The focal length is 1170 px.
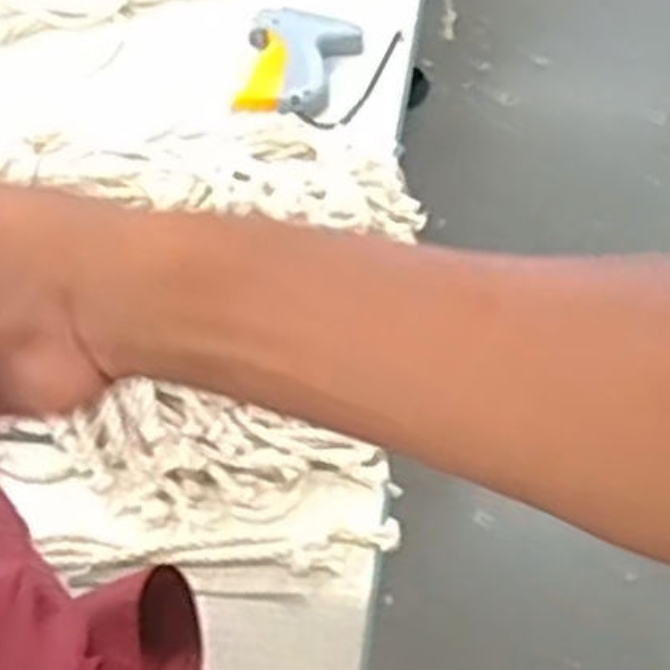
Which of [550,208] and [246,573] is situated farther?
[550,208]

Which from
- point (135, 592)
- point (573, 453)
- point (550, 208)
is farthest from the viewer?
point (550, 208)

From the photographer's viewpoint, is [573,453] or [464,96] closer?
[573,453]

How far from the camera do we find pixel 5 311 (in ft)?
1.071

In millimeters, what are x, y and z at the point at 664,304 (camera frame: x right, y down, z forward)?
(90, -8, 318)

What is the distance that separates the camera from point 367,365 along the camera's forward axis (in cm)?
32.0

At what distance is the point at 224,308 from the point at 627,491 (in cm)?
11.9

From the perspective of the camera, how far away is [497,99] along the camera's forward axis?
78.09 inches

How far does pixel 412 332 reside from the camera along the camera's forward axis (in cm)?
31.4

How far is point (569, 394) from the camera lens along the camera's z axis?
0.306 metres

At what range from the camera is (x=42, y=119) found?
2.946 ft

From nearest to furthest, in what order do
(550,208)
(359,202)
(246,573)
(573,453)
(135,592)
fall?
1. (573,453)
2. (135,592)
3. (246,573)
4. (359,202)
5. (550,208)

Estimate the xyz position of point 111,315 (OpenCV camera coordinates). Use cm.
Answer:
(-6.1, -0.6, 32.7)

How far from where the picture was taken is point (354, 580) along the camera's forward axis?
2.138 feet

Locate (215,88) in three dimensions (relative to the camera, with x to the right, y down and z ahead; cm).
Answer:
(-9.3, -19.3, 91.0)

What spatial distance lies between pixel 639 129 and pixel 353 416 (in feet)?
5.552

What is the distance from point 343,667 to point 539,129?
144.2 centimetres

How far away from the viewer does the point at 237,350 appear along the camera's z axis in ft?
1.076

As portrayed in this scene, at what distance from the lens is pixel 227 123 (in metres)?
0.868

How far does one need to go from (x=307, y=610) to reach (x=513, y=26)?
1623 mm

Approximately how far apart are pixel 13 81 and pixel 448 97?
117.1cm

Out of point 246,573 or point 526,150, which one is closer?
point 246,573

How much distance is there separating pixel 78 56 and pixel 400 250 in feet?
2.296
